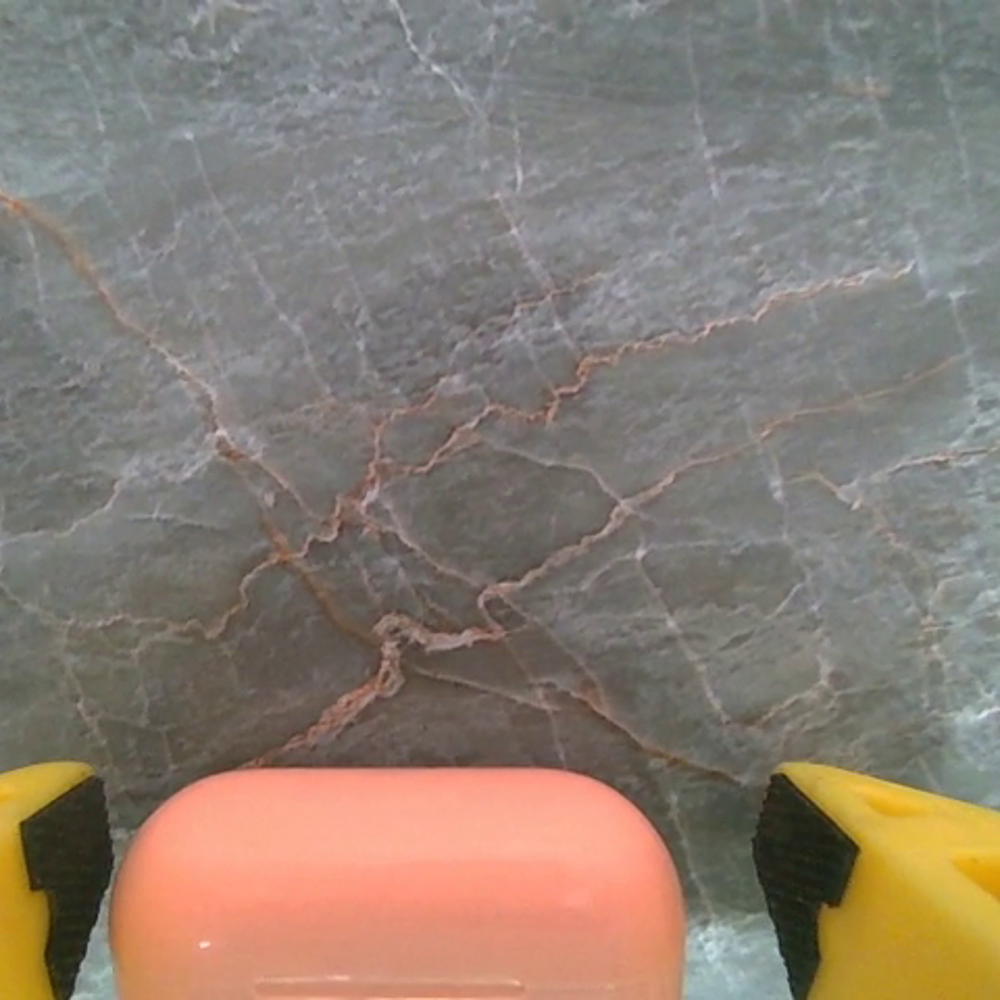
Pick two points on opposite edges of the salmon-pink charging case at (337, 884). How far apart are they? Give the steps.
Physical size ≈ 5.6 cm
Opposite edges: (115, 884), (678, 884)
Size in the image = 678 - 115 = 563 px
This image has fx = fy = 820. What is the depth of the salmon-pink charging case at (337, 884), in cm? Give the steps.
Depth = focal length × physical size / size in the image = 820 × 5.6 / 563 = 8.2 cm
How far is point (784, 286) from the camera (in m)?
0.09
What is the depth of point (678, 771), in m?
0.10
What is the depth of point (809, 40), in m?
0.08
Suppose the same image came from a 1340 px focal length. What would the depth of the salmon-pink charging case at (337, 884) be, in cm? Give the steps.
Depth = focal length × physical size / size in the image = 1340 × 5.6 / 563 = 13.3 cm
